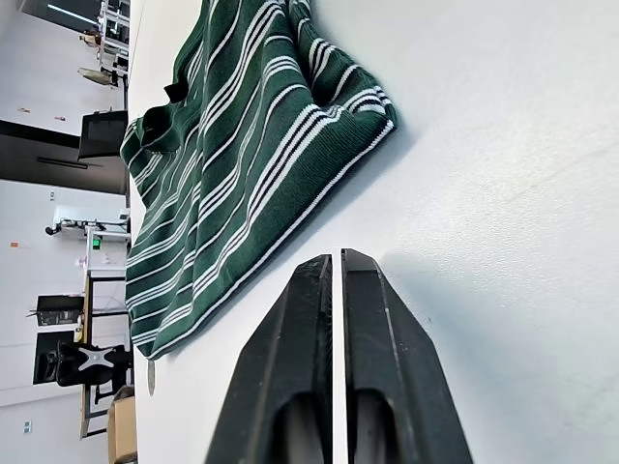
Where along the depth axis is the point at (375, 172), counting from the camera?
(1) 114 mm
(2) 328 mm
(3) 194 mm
1
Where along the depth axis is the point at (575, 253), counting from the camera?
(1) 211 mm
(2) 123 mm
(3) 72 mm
3
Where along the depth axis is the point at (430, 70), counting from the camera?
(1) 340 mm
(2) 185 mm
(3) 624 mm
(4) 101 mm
4
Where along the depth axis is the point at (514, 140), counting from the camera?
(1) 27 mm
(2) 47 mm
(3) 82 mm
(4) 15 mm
3
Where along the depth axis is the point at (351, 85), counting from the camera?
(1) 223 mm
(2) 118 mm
2
